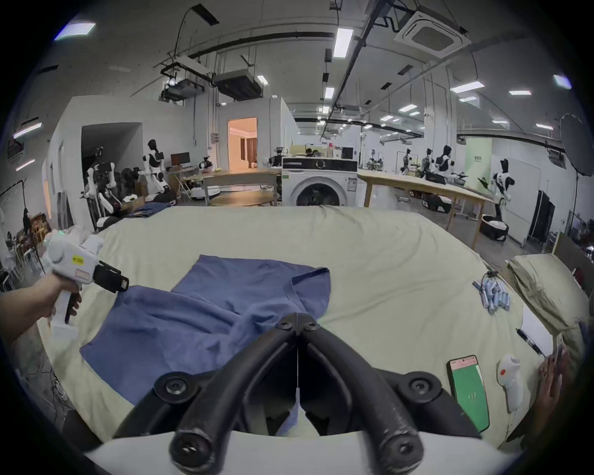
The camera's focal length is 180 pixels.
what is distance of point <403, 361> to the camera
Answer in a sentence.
The depth of point <403, 361> is 0.20 m.
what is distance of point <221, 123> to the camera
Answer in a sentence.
The depth of point <221, 123> is 5.23 m.
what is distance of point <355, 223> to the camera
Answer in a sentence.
The depth of point <355, 223> is 0.73 m.
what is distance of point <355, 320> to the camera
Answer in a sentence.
The depth of point <355, 320> is 0.29 m.
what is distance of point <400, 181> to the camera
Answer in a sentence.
The depth of point <400, 181> is 1.19 m.
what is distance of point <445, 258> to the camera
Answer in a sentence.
The depth of point <445, 258> is 0.47 m.
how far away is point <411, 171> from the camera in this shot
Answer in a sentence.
The distance from the camera to point <411, 171> is 5.22 m.
